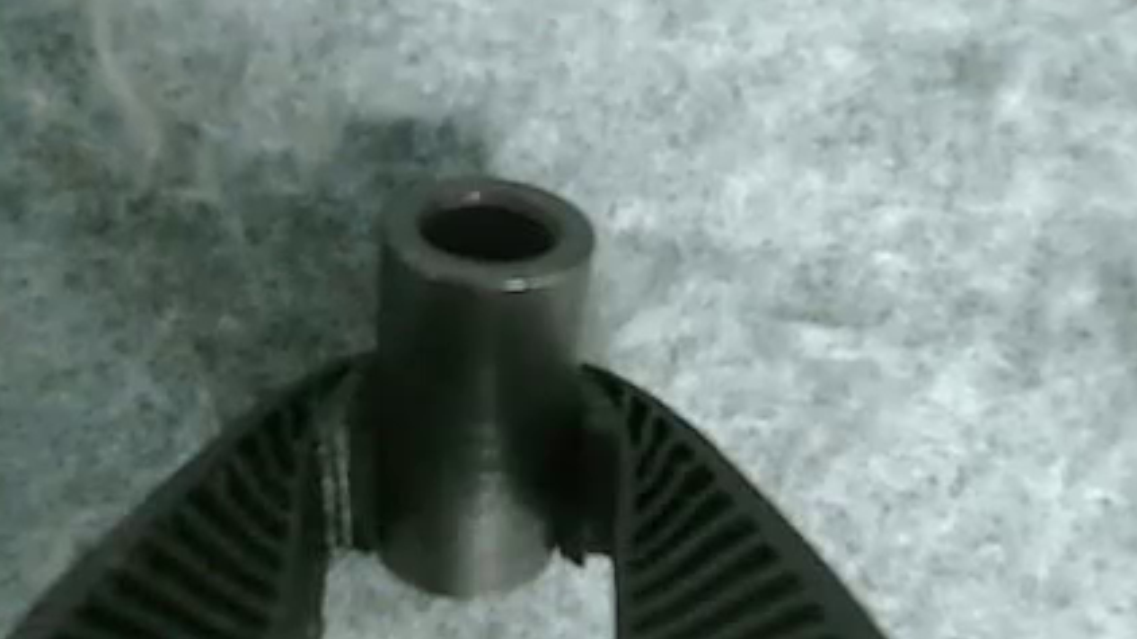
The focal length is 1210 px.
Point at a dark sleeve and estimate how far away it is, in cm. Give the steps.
Location: (478, 381)
Edge pixels: (468, 179), (468, 597)
Size in the image = 597 - 179 = 418 px
Real size ≈ 3.7 cm
Distance from the camera = focal length × real size / size in the image = 1210 × 3.7 / 418 = 10.7 cm
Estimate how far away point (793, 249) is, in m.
0.121
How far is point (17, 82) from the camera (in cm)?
11.9
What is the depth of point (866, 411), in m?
0.121
